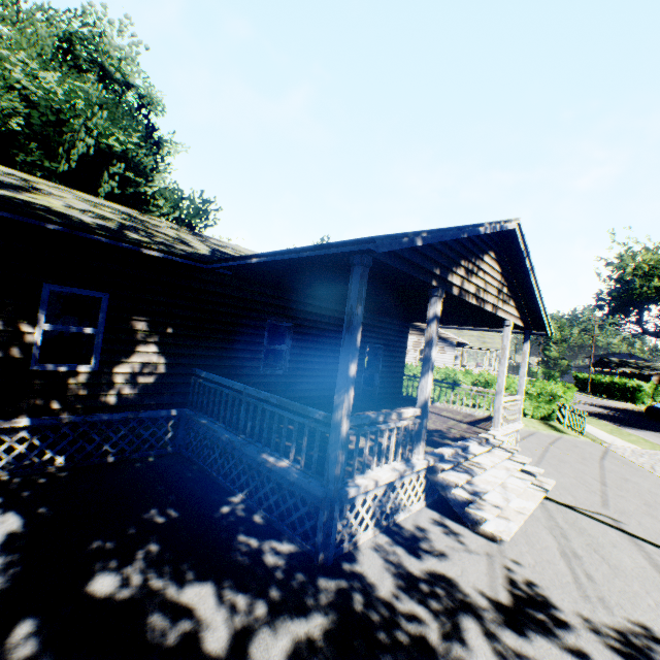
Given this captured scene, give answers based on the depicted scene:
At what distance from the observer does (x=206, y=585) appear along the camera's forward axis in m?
4.08

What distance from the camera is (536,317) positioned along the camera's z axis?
11.5m

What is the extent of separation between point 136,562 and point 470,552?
505 centimetres

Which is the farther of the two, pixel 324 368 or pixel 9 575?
pixel 324 368

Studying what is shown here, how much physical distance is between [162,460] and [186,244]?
16.8 ft

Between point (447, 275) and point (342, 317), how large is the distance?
5689mm

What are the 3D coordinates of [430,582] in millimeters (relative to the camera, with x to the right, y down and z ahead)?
(1416, 3552, 4648)

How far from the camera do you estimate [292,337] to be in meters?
10.4

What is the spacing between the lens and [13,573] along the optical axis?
3.88 metres

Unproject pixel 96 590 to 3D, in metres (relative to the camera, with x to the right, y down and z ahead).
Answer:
(-2.69, 3.00, 3.80)

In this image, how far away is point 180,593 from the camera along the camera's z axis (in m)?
3.91

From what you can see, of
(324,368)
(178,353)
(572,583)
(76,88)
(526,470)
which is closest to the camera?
(572,583)

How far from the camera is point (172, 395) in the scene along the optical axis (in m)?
7.87

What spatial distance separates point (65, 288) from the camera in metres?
6.27

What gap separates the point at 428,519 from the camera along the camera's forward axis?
6.40 m

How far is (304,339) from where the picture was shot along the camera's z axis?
10.8 metres

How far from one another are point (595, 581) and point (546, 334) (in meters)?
8.68

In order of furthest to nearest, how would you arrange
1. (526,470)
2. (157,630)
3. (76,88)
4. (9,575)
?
1. (76,88)
2. (526,470)
3. (9,575)
4. (157,630)

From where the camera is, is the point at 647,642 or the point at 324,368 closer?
the point at 647,642

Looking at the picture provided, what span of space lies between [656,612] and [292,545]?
206 inches

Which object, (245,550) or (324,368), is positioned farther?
(324,368)

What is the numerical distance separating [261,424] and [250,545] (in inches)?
122

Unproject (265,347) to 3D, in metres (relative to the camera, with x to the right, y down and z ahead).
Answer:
(-1.91, 0.50, 9.76)
